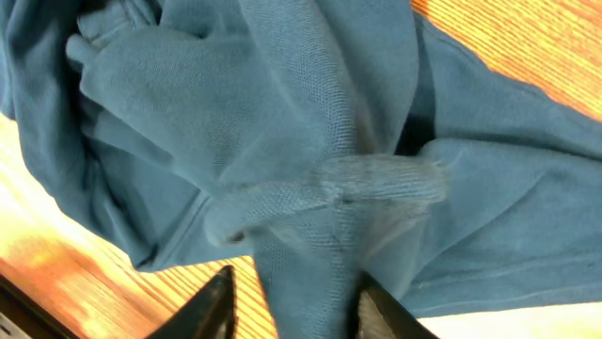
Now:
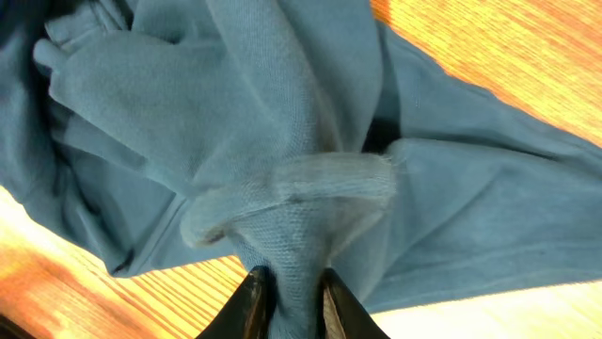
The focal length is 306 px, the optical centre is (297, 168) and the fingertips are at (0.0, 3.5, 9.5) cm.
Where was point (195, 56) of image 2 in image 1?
[222, 51]
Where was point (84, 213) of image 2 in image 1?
[111, 207]
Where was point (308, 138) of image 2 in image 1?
[343, 143]
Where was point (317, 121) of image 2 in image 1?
[354, 123]
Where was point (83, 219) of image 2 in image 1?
[110, 214]
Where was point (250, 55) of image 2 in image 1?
[281, 50]
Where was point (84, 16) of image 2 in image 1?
[114, 11]
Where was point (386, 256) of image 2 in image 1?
[416, 261]
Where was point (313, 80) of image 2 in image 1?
[348, 78]
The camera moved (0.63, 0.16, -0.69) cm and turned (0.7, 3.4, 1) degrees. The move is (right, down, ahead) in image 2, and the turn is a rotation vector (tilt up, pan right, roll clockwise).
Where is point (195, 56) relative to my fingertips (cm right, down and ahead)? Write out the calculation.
Match in image 1: (222, 51)
Lens distortion: small
With the camera's turn undone = (222, 51) rotated by (-0.7, -3.4, -1) degrees = (201, 55)
Shift in x = 201 - 195 = 6 px, too small to triangulate
Depth by eye ≈ 19.1 cm
Right of the camera ≈ -6.5 cm
Down from the camera ≈ -7.1 cm
From the fingertips = (right, down, depth) - fingertips = (-6.5, -7.1, 19.1) - (0.0, 3.5, 9.5) = (-6.5, -10.6, 9.6) cm
Is that point where the fingertips would close? no
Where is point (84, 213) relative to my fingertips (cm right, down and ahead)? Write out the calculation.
Match in image 1: (111, 207)
Lens distortion: small
With the camera's turn undone = (111, 207) rotated by (-0.7, -3.4, -1) degrees = (86, 216)
Shift in y = 216 - 213 = 3 px, too small to triangulate
Depth by eye ≈ 24.2 cm
Right of the camera ≈ -17.1 cm
Down from the camera ≈ 3.6 cm
From the fingertips = (right, down, depth) - fingertips = (-17.1, 3.6, 24.2) - (0.0, 3.5, 9.5) = (-17.1, 0.1, 14.7) cm
Is that point where the fingertips would close? no
